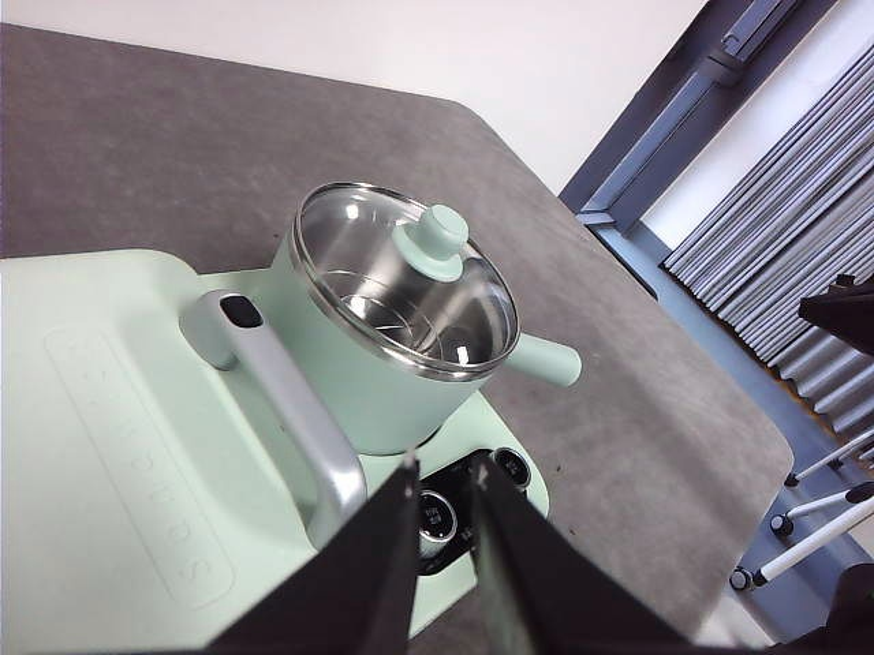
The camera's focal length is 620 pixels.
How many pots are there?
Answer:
There is one pot.
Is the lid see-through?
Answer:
Yes, you can see through the lid.
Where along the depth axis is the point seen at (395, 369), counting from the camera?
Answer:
13.0 in.
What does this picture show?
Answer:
A pale green cooking appliance with a silver handle and a matching glass-lidded pot sits on a grey-brown table, with dark gripper fingers in the foreground.
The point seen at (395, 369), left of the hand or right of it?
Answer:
Left.
